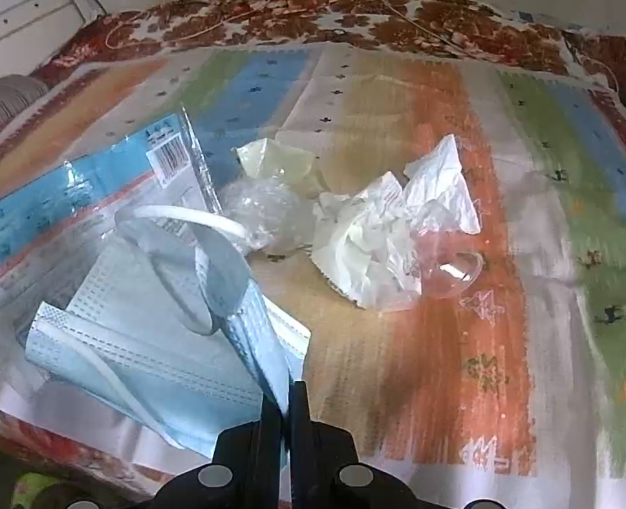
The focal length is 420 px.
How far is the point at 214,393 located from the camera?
12.2cm

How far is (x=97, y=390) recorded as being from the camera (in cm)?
11.7

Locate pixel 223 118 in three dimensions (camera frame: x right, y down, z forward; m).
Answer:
(-0.134, -0.212, 0.620)

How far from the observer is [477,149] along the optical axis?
0.527m

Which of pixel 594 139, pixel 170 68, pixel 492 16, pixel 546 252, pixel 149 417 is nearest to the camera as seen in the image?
pixel 149 417

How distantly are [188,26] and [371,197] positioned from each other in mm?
1025

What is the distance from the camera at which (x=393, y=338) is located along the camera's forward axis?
0.324 m

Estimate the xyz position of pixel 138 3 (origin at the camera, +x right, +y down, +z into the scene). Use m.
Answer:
(-0.588, -0.904, 1.212)

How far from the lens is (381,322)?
336mm

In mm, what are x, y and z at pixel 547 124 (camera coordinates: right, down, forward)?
(395, -224, 609)

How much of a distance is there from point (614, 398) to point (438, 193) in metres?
0.270

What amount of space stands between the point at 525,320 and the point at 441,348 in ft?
0.294

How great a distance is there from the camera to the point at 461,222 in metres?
0.420

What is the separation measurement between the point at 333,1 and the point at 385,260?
40.39 inches

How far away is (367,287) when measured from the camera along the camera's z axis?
0.332 meters

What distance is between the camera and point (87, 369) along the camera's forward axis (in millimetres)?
116

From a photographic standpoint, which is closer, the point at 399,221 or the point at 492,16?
the point at 399,221

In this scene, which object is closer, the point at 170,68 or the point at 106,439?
the point at 106,439

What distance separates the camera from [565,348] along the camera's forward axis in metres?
0.309

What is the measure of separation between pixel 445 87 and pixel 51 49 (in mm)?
1241

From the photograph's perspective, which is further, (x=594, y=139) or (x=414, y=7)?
(x=414, y=7)

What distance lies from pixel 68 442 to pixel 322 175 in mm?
385

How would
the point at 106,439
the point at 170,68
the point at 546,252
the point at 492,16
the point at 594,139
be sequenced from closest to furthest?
the point at 106,439 → the point at 546,252 → the point at 594,139 → the point at 170,68 → the point at 492,16
